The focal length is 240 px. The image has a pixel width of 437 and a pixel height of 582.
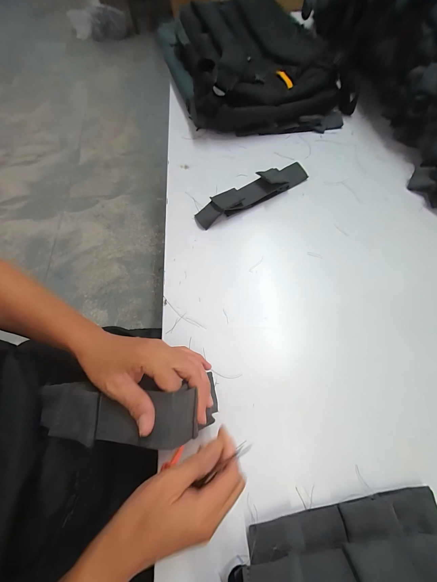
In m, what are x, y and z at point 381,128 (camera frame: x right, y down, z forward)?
(0.358, -0.356, 0.529)

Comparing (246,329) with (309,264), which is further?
(309,264)

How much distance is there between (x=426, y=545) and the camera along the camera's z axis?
0.23 metres

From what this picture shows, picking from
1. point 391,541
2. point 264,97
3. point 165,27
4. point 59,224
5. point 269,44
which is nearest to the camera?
point 391,541

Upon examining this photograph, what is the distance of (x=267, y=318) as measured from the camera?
360 mm

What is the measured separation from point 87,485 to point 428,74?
75.5 centimetres

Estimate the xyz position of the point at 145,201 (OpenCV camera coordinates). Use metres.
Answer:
(-0.504, -0.616, 1.657)

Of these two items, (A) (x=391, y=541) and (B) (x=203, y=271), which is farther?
(B) (x=203, y=271)

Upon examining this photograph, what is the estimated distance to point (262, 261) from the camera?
397mm

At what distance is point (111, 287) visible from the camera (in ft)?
4.33

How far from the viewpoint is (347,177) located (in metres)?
0.47

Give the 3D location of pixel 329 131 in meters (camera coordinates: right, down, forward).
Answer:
(0.245, -0.352, 0.531)

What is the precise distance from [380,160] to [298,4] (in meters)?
0.85

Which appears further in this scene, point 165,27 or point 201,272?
point 165,27

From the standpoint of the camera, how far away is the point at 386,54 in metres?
0.47

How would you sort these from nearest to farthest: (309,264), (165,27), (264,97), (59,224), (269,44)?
(309,264) < (264,97) < (269,44) < (165,27) < (59,224)

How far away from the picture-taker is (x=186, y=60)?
59.2 centimetres

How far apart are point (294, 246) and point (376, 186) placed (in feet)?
0.73

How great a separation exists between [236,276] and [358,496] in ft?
1.00

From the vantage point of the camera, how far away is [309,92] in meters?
0.51

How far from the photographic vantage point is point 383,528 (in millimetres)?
239

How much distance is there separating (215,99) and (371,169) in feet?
1.12

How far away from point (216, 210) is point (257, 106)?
0.845ft
